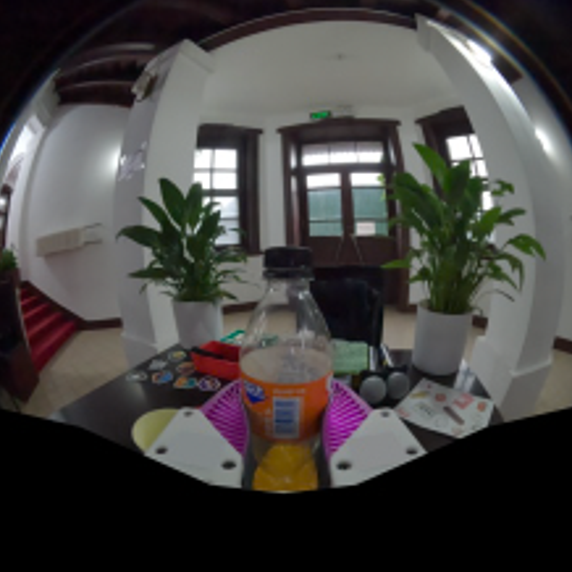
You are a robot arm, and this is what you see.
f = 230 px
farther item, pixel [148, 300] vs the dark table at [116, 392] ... pixel [148, 300]
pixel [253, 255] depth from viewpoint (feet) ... 13.6
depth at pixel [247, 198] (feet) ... 13.0
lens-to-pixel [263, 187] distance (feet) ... 12.7
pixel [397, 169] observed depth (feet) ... 9.4
